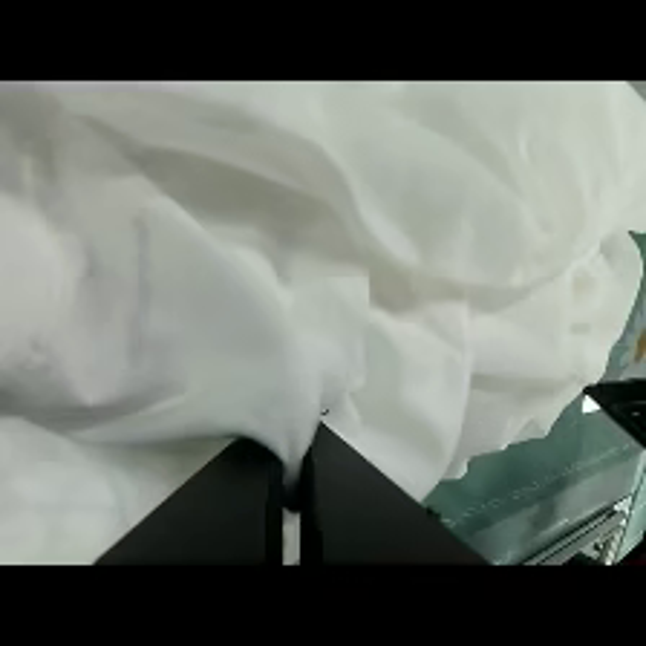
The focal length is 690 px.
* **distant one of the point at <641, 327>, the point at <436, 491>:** the point at <641, 327>
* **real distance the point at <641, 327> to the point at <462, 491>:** 28.8 centimetres
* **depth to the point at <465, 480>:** 43.4 centimetres
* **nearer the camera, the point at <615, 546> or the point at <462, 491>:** the point at <462, 491>
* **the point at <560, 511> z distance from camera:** 58.9 centimetres
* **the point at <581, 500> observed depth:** 62.4 centimetres
